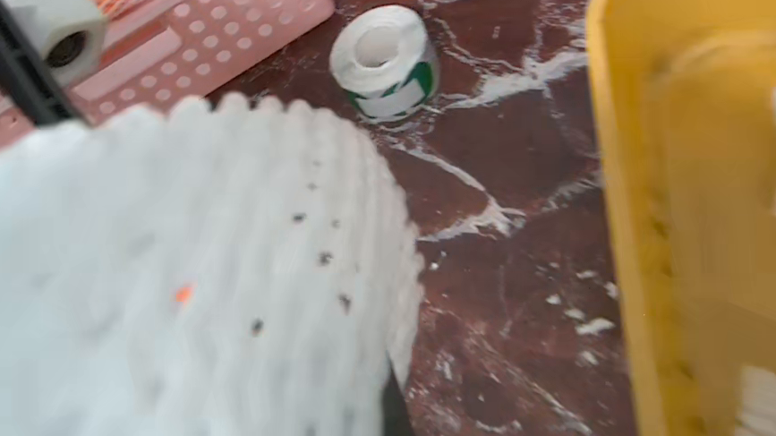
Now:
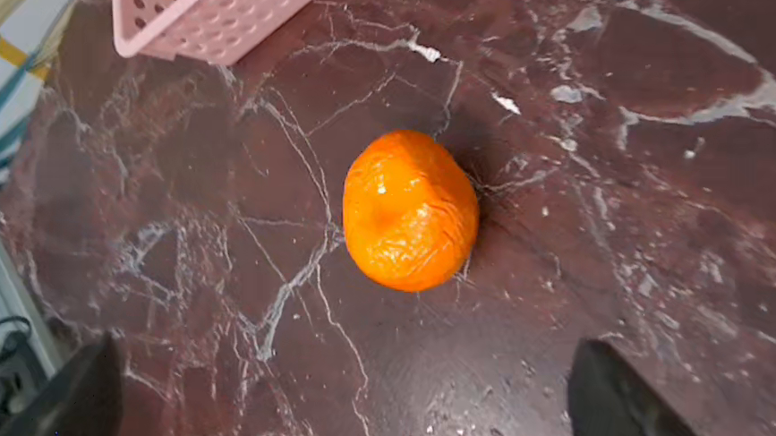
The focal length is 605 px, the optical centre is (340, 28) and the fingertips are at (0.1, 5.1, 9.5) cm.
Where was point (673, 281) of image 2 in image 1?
[413, 382]
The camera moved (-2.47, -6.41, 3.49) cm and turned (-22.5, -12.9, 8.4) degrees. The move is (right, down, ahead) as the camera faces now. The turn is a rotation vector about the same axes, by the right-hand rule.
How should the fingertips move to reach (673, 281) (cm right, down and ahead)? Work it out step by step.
In image 1: (413, 382)
Lens distortion: small
Without the rotation = (413, 382) rotated by (22.5, 12.9, -8.4) degrees = (571, 100)
Shift in y = 100 - 281 = -181 px
Pixels from centre = 100 - 28 = 72 px
Depth = (focal length * move down - pixels from centre * move ahead) / shift = (605 * (-6.41) - 72 * 3.49) / (-181) = (-3878.05 - 251.28) / (-181) = -4129.33 / (-181) = 22.8 cm
Right of the camera ≈ 12.6 cm
Down from the camera ≈ 8.9 cm
From the fingertips = (right, down, depth) - fingertips = (12.6, 8.9, 22.8) - (0.1, 5.1, 9.5) = (12.5, 3.8, 13.3) cm
Between the fingers? no
